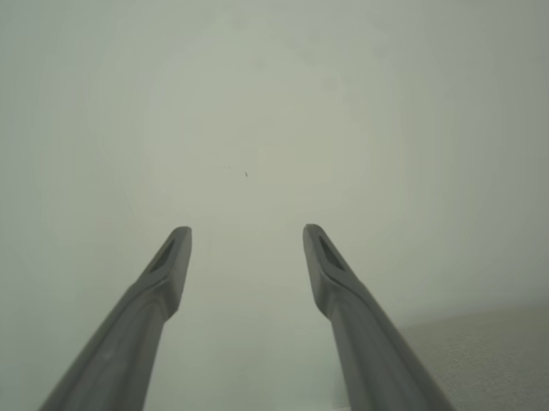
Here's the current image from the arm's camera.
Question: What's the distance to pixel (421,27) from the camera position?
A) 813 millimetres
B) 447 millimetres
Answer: B

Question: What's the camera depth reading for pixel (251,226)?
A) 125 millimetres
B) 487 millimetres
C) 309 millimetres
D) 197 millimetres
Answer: B

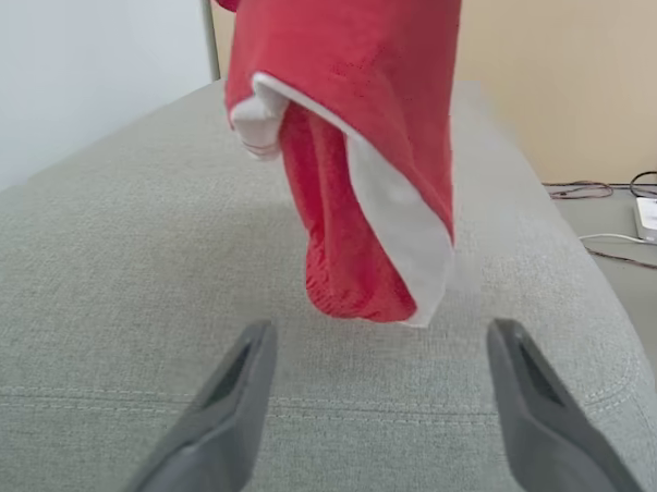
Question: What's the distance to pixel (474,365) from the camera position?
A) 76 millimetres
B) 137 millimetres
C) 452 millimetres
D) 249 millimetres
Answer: D

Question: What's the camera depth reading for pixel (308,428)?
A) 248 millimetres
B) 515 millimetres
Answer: A

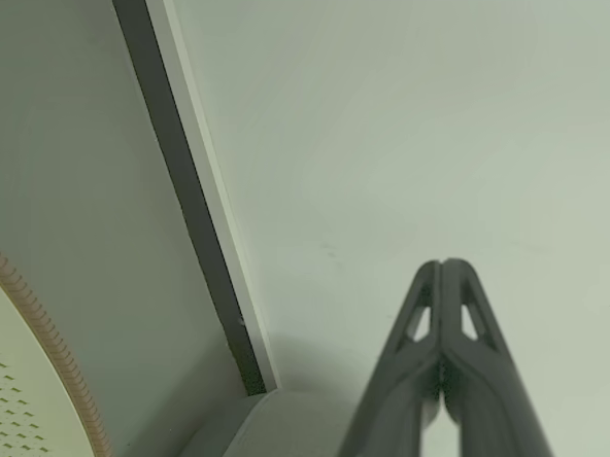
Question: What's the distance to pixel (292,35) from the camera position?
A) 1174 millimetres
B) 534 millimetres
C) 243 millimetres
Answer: B

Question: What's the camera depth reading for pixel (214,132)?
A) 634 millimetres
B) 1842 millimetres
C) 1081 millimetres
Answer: A

